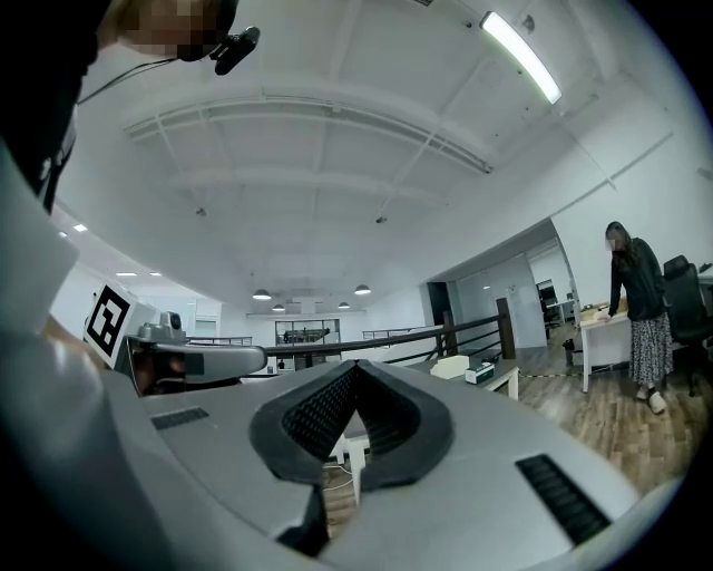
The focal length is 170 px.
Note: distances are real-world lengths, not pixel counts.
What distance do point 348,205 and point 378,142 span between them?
5.114ft

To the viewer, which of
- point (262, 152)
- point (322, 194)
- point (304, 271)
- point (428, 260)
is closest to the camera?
point (262, 152)

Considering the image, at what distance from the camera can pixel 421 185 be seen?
3.03 m

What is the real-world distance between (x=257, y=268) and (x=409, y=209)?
5.54 meters

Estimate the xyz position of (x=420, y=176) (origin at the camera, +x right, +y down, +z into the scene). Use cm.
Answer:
(118.6, -198.3, 281.0)

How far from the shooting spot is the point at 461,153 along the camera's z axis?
198.4 centimetres

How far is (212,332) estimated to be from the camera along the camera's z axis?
4.82 metres

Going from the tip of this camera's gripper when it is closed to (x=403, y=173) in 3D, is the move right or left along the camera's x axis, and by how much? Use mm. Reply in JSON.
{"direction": "right", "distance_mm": 834}

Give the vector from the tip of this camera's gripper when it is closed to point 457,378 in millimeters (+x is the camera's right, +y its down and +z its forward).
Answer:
(661, 595, 822)

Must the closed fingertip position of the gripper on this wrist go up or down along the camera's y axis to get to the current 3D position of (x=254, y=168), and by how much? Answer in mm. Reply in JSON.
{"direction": "up", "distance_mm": 1963}

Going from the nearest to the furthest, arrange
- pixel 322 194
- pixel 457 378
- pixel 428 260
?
pixel 457 378, pixel 322 194, pixel 428 260

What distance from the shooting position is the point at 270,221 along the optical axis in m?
3.66

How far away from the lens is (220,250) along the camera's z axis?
4347mm

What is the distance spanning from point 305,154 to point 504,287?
570.9cm

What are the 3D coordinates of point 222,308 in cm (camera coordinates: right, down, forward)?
(-500.6, 101.7, 517.3)

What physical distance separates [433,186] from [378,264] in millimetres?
3997

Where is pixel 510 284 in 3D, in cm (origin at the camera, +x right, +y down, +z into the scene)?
(421.6, 11.7, 372.2)

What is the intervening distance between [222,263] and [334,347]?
17.645 feet

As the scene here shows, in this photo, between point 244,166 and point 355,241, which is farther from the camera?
point 355,241

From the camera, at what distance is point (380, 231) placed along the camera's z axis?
463.1cm

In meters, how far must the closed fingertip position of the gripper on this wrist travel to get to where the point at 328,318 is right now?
8.40

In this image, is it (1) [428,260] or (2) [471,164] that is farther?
(1) [428,260]

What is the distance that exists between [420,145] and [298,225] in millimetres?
3192

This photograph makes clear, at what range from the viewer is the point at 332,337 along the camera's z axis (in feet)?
26.42

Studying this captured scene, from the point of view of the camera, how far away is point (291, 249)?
495.7cm

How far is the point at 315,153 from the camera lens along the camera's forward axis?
224.8 cm

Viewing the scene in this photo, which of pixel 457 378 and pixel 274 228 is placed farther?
pixel 274 228
